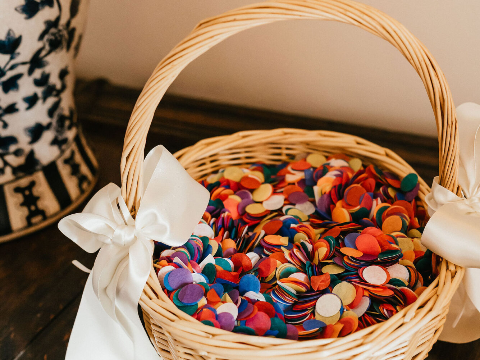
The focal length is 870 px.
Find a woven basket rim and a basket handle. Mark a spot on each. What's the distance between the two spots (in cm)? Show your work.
Woven basket rim: pixel (295, 344), depth ≈ 58.8 cm
Basket handle: pixel (279, 13), depth ≈ 64.4 cm
Difference in the image plane ≈ 23.9 cm
Depth difference = 64.4 - 58.8 = 5.6 cm
Straight-line distance = √(difference in the image plane² + depth difference²) = √(23.9² + 5.6²) = 24.5 cm
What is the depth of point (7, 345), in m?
0.781
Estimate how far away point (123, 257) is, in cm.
66.4
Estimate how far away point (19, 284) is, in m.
0.845
